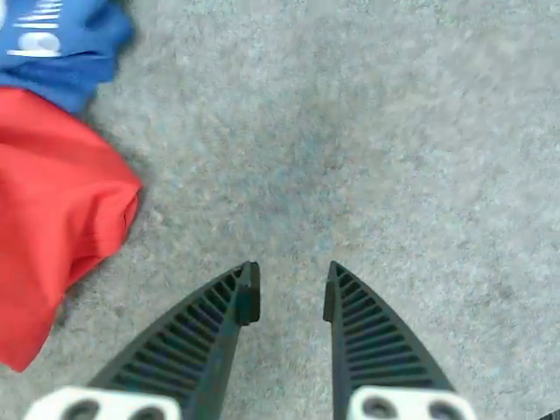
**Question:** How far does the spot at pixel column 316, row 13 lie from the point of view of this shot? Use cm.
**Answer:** 31.6 centimeters

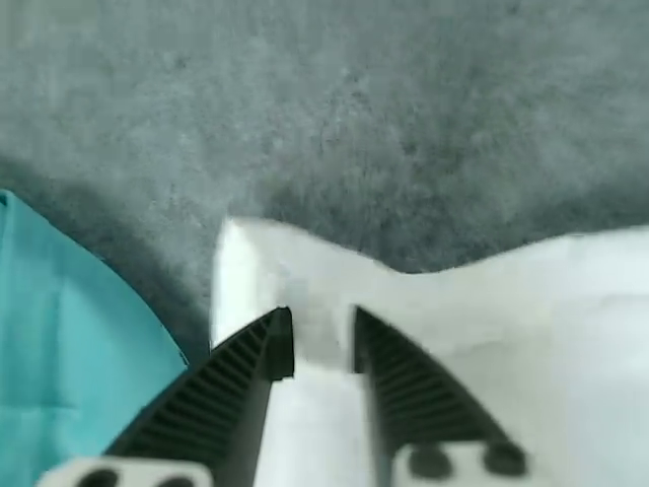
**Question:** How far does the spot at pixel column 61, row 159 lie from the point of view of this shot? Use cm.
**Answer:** 20.3 centimeters

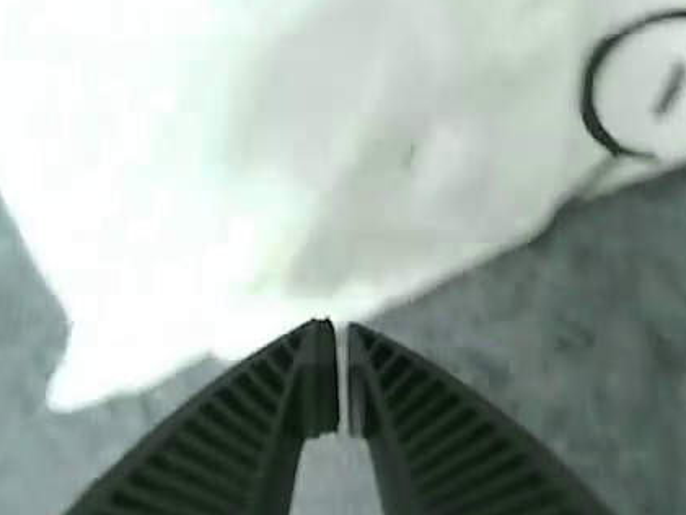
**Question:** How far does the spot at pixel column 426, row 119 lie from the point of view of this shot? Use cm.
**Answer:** 16.4 centimeters

